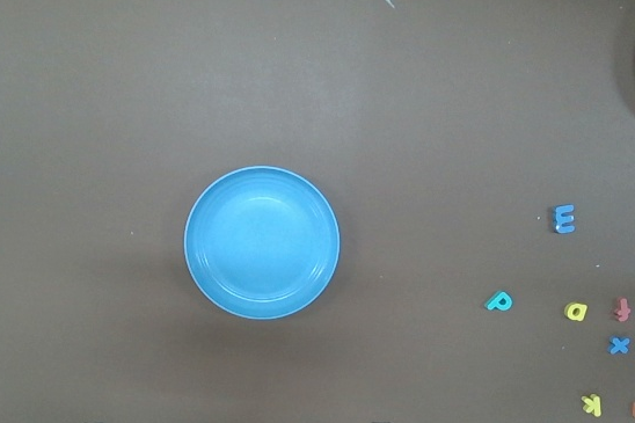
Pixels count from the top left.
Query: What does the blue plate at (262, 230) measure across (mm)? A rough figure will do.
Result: 195 millimeters
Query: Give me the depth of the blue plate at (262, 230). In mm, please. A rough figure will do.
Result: 583 millimeters
